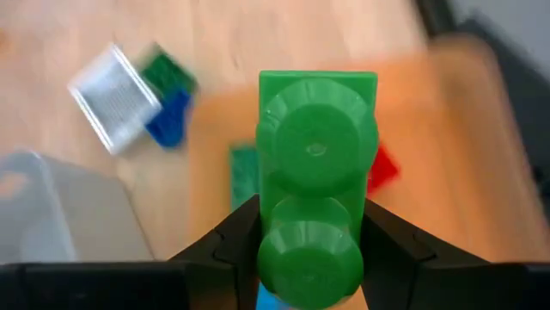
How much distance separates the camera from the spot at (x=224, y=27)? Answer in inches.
That's 11.1in.

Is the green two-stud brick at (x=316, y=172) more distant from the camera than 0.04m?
yes

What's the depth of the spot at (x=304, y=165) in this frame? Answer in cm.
The spot at (x=304, y=165) sits about 6.6cm away.

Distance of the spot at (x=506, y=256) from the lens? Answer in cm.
Roughly 17.4cm from the viewpoint.

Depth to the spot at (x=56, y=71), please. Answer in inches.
Close to 12.4in.

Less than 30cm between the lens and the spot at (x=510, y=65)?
yes

